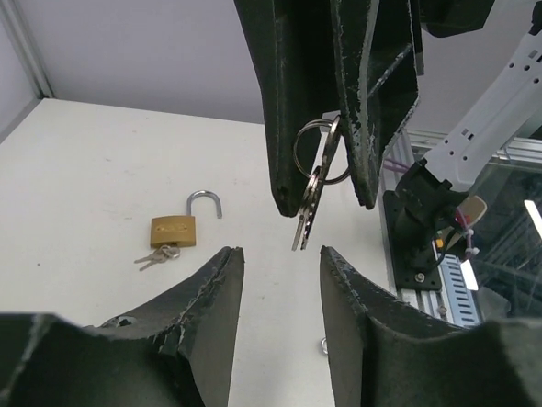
The z-distance from the camera to pixel (353,243) is 581 mm.
Pixel (527,20) lies at roughly 625 mm from the camera.
Pixel (15,164) is farther from the camera than pixel (479,138) by 203 mm.
The estimated depth of pixel (89,107) from the camera is 768 mm.
From the lens, pixel (81,107) is about 768 mm away.
The segment joining pixel (527,20) and pixel (292,314) has a length of 650 mm.
